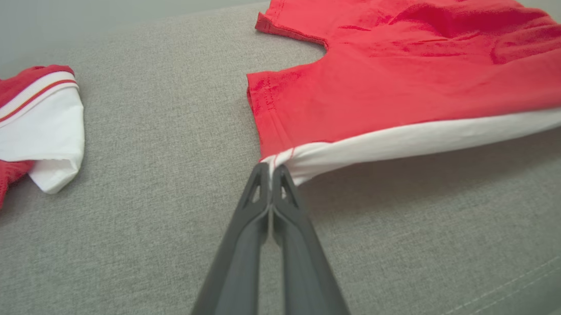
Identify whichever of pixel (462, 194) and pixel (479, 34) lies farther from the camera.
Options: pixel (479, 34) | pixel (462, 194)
pixel (479, 34)
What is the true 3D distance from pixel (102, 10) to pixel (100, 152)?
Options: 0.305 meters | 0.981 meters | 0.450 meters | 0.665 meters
0.665 meters
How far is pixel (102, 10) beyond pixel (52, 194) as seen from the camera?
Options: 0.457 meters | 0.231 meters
0.457 meters
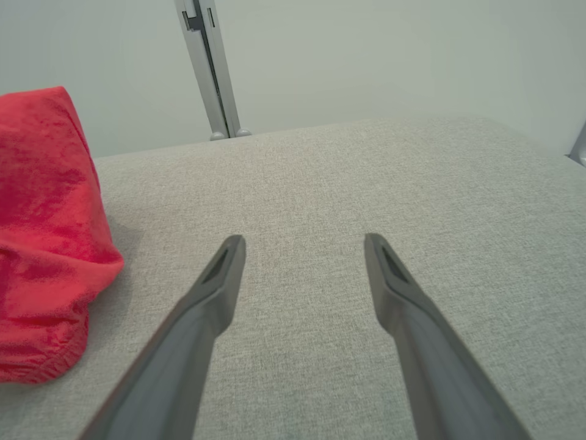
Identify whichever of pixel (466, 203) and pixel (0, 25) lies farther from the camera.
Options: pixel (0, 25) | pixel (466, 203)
pixel (0, 25)
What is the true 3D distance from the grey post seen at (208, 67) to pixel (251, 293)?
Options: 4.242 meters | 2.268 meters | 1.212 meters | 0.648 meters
0.648 meters
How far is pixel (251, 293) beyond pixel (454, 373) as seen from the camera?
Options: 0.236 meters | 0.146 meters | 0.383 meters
0.146 meters
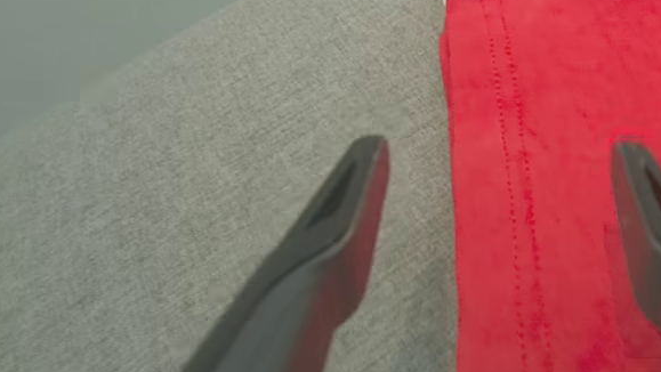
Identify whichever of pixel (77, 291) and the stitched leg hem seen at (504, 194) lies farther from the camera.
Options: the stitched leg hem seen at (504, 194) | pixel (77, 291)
pixel (77, 291)
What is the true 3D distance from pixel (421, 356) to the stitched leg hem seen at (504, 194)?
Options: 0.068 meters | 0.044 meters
0.044 meters
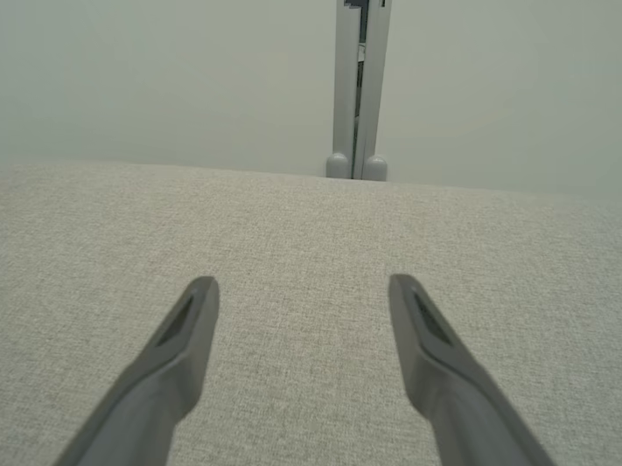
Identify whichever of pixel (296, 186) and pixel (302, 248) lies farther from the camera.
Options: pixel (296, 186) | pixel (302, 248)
pixel (296, 186)
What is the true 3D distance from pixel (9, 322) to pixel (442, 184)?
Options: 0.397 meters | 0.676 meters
0.676 meters
